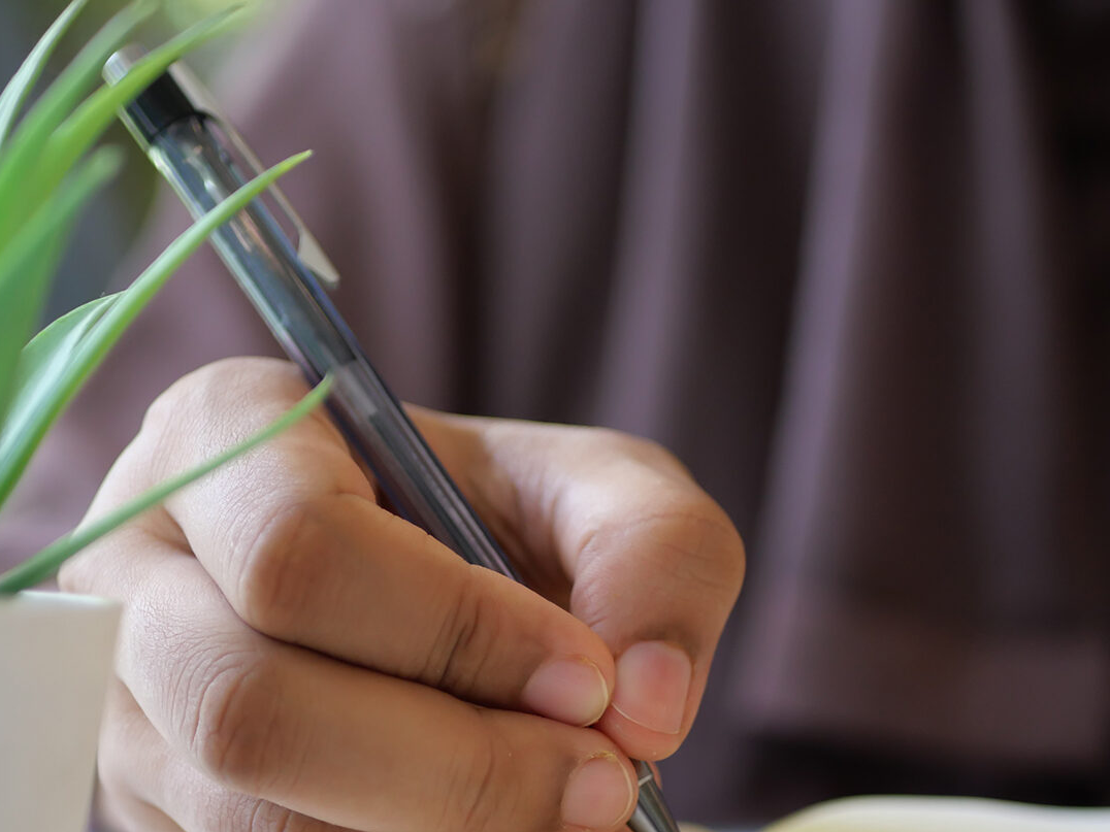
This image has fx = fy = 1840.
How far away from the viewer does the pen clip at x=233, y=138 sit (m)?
about 0.241 m
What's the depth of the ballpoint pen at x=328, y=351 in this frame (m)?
about 0.242 m
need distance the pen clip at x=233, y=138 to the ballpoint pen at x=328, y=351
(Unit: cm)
about 3.0 cm
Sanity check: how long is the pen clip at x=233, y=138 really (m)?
about 0.041 m
